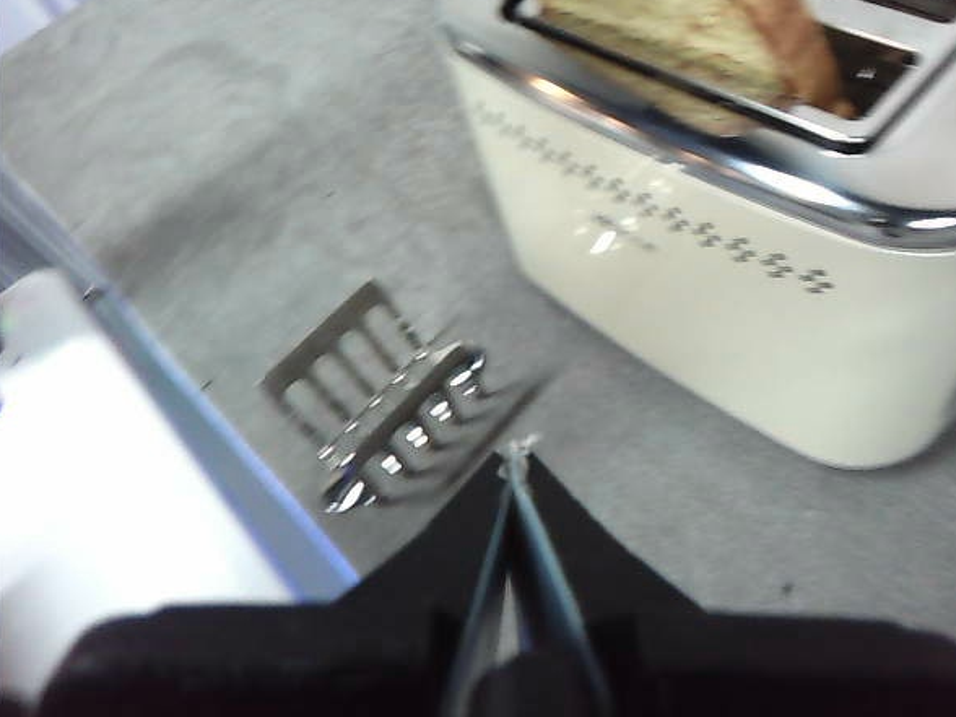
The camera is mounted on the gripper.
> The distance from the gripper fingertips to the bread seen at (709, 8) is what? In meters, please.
0.160 m
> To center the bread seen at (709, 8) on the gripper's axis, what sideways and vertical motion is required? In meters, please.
right 0.056 m, up 0.081 m
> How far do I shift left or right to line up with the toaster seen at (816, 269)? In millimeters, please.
right 90 mm
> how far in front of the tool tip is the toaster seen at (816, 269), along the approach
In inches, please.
4.0 in
